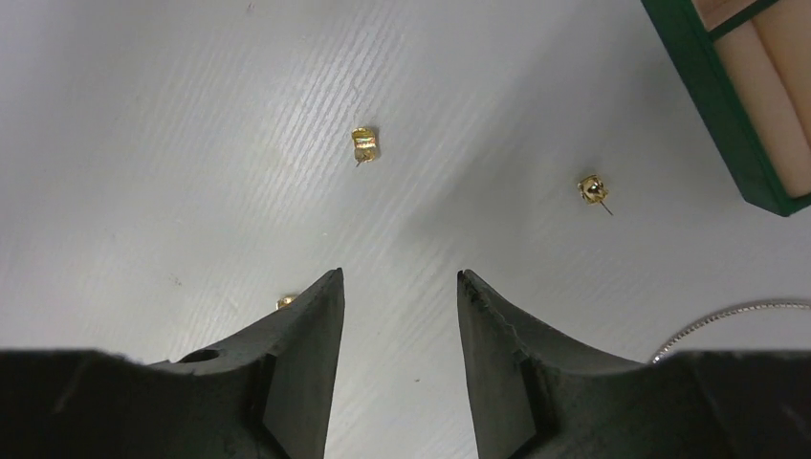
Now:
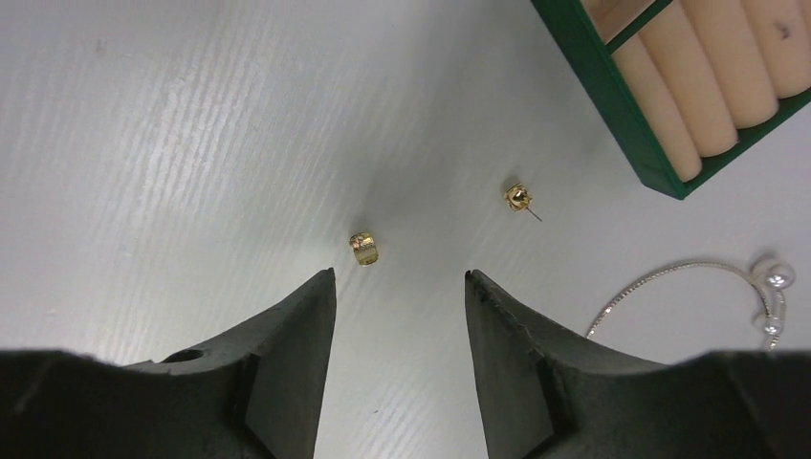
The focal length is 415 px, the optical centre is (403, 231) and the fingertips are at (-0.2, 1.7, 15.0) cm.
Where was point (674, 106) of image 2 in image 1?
[790, 108]
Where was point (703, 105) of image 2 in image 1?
out of view
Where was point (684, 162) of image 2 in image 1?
[795, 173]
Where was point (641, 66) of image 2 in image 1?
[749, 59]
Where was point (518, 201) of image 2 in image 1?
[593, 193]
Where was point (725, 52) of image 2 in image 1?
out of view
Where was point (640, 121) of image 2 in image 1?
[739, 120]
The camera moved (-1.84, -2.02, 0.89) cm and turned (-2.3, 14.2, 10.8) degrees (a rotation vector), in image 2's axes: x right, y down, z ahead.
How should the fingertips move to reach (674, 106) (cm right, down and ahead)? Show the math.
Match in image 1: (790, 108)
Lens distortion: small
With the camera's turn undone = (790, 108) rotated by (2.3, -14.2, -10.8) degrees = (610, 60)
Shift in x = 610 − 674 = -64 px
Pixels from centre = 610 − 403 = 207 px
Depth = (focal length × move right − pixels from centre × move ahead) / shift = (415 × (-1.84) − 207 × 0.89) / (-64) = (-763.6 − 184.23) / (-64) = -947.83 / (-64) = 14.8 cm
Right of the camera = (x − centre x) × depth / focal length = (674 − 403) × 14.8 / 415 = 9.7 cm
Down from the camera = (y − centre y) × depth / focal length = (106 − 231) × 14.8 / 415 = -4.5 cm
From the fingertips = (right, down, depth) − fingertips = (9.7, -4.5, 14.8) − (-0.2, 1.7, 15.0) = (9.9, -6.2, -0.2) cm
Would the fingertips close on that exact spot? no
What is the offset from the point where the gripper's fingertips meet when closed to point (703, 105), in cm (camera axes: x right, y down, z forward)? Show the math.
Match in image 1: out of view, so can't triangulate
Estimated depth ≈ 14.8 cm
Right of the camera = (x − centre x) × depth / focal length = (703 − 403) × 14.8 / 415 = 10.7 cm
Down from the camera = (y − centre y) × depth / focal length = (105 − 231) × 14.8 / 415 = -4.5 cm
From the fingertips = (right, down, depth) − fingertips = (10.7, -4.5, 14.8) − (-0.2, 1.7, 15.0) = (10.9, -6.2, -0.2) cm
Would the fingertips close on that exact spot? no
